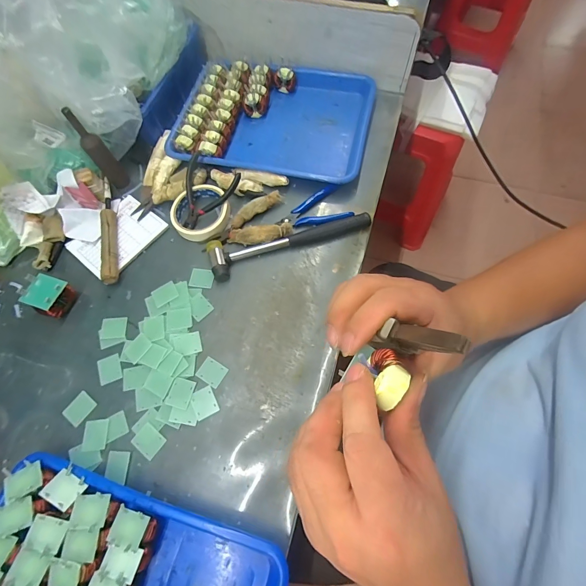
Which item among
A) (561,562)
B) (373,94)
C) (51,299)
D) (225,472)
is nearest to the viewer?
(561,562)

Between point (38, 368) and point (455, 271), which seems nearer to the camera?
point (38, 368)

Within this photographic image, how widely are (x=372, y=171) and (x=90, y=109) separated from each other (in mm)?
429

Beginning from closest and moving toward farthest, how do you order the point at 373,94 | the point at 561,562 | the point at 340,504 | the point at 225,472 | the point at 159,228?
1. the point at 340,504
2. the point at 561,562
3. the point at 225,472
4. the point at 159,228
5. the point at 373,94

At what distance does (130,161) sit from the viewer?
55.8 cm

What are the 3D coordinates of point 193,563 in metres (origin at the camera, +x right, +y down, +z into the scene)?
(-0.108, 0.296, 0.348)

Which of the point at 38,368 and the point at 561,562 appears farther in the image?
the point at 38,368

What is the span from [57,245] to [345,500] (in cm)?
56.1

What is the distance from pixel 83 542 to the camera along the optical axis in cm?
32.4

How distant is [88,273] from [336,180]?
414mm

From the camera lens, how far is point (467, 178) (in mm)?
1443

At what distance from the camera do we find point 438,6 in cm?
166.3

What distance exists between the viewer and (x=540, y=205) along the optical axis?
4.674 feet

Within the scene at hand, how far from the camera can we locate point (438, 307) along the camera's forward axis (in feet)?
0.779

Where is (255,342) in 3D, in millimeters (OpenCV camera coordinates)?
(-52, 68, 440)

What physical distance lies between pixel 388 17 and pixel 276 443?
645 mm

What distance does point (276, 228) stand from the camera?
1.580 feet

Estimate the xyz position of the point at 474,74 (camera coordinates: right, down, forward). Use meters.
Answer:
(0.530, -0.641, 0.934)

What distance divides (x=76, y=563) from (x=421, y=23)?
829 mm

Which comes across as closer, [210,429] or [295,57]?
[210,429]

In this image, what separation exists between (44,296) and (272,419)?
347 mm

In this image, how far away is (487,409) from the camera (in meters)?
0.288

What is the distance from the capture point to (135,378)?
16.82 inches
